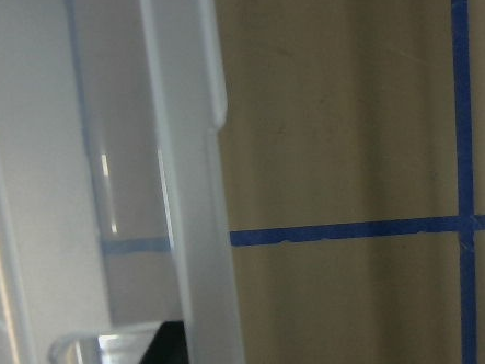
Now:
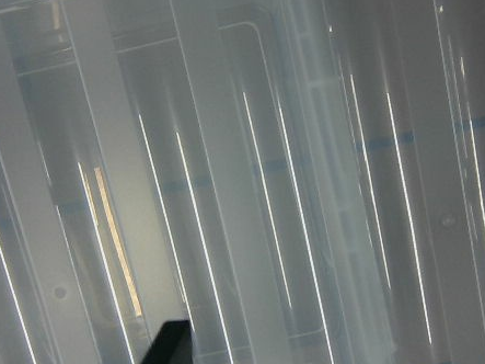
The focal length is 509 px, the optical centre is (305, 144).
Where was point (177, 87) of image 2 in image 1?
out of view
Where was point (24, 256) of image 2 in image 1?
out of view
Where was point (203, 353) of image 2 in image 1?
out of view
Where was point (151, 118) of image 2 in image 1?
out of view
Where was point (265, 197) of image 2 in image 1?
out of view
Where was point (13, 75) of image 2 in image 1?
out of view
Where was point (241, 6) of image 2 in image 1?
out of view
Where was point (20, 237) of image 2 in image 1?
out of view
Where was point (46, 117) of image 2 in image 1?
out of view
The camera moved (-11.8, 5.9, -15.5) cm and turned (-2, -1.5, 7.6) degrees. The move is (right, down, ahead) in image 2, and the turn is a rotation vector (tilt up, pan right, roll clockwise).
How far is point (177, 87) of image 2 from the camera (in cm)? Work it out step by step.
In image 1: out of view, so can't triangulate
Estimated depth ≈ 30.9 cm
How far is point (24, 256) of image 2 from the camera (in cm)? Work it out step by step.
In image 1: out of view, so can't triangulate
Estimated depth ≈ 32.8 cm
